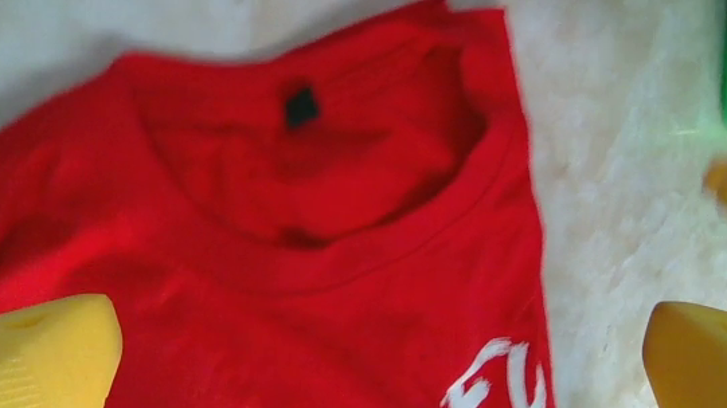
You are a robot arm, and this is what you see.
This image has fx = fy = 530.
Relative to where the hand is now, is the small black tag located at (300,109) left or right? Pretty sure it's left.
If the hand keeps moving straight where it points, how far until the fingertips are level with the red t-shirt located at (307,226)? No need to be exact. Estimated 11cm.
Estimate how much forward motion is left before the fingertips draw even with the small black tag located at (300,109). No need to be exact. 13cm forward.
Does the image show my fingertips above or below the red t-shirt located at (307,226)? In the image, the fingertips are below the red t-shirt located at (307,226).
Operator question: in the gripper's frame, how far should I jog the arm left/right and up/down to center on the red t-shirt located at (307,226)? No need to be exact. Move the gripper 3cm to the left and 6cm down.
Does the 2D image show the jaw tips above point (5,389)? Yes.
